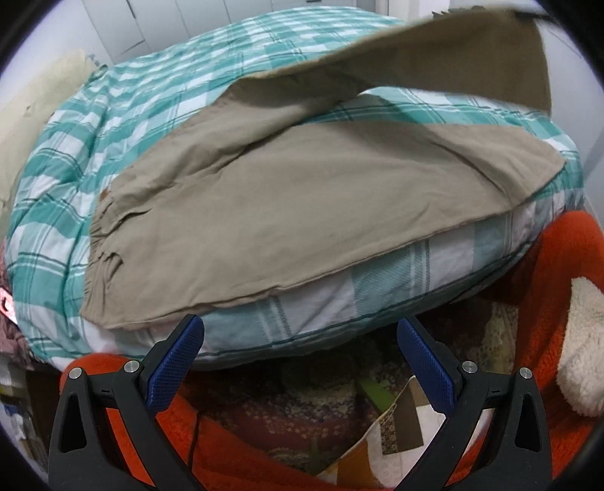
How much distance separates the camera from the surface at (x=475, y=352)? 55.0 centimetres
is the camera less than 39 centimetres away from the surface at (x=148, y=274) Yes
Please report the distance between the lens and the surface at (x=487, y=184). 23.4 centimetres
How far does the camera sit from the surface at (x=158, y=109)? 46.2 centimetres
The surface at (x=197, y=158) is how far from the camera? 32.0 centimetres
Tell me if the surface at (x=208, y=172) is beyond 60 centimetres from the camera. No
